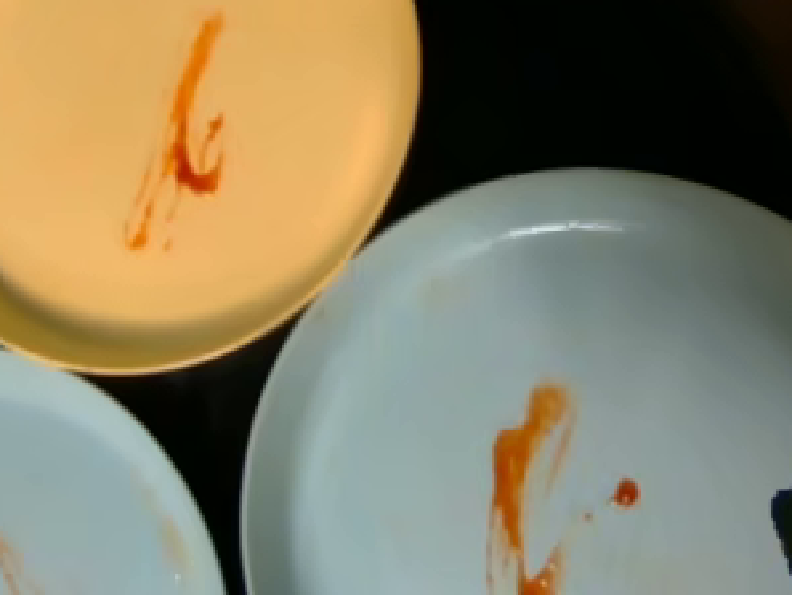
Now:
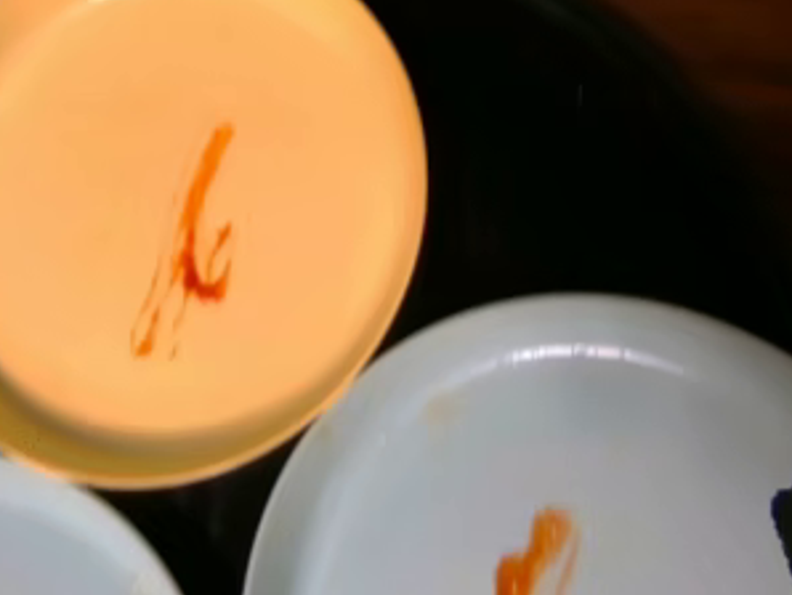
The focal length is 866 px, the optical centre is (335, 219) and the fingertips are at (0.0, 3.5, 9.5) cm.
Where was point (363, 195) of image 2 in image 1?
[355, 81]
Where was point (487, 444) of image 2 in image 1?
[484, 323]
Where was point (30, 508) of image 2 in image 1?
[30, 402]
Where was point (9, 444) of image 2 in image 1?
[7, 338]
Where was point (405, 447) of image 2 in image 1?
[401, 328]
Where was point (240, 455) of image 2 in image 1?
[236, 340]
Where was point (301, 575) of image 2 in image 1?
[300, 456]
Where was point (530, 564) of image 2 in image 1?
[527, 438]
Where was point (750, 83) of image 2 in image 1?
out of view
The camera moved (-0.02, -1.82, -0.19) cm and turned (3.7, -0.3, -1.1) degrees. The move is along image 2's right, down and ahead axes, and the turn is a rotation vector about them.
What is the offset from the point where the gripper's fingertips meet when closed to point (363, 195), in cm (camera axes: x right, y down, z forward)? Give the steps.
Match in image 1: (355, 81)
Lens distortion: small
With the camera's turn undone = (355, 81) rotated by (-3.7, 0.3, 1.1) degrees = (361, 138)
Parallax in y = 138 − 195 = -57 px
Pixels from centre = 138 − 219 = -81 px
Depth = (focal length × move down − pixels from centre × move ahead) ÷ parallax = (866 × (-1.82) − (-81) × (-0.19)) ÷ (-57) = (-1576.12 − 15.39) ÷ (-57) = -1591.51 ÷ (-57) = 27.9 cm
Right of the camera = (x − centre x) × depth ÷ focal length = (363 − 335) × 27.9 ÷ 866 = 0.9 cm
Down from the camera = (y − centre y) × depth ÷ focal length = (195 − 219) × 27.9 ÷ 866 = -0.8 cm
From the fingertips = (right, down, depth) − fingertips = (0.9, -0.8, 27.9) − (0.0, 3.5, 9.5) = (0.9, -4.3, 18.4) cm
Would the fingertips close on that exact spot? no
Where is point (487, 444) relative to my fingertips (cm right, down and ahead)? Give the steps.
Match in image 1: (484, 323)
Lens distortion: small
With the camera's turn undone = (484, 323) rotated by (-3.7, 0.3, 1.1) degrees = (488, 383)
Parallax in y = 383 − 444 = -61 px
Pixels from centre = 383 − 219 = 164 px
Depth = (focal length × move down − pixels from centre × move ahead) ÷ parallax = (866 × (-1.82) − 164 × (-0.19)) ÷ (-61) = (-1576.12 − (-31.16)) ÷ (-61) = -1544.96 ÷ (-61) = 25.3 cm
Right of the camera = (x − centre x) × depth ÷ focal length = (487 − 335) × 25.3 ÷ 866 = 4.4 cm
Down from the camera = (y − centre y) × depth ÷ focal length = (444 − 219) × 25.3 ÷ 866 = 6.6 cm
From the fingertips = (right, down, depth) − fingertips = (4.4, 6.6, 25.3) − (0.0, 3.5, 9.5) = (4.4, 3.1, 15.8) cm
Would the fingertips close on that exact spot? no
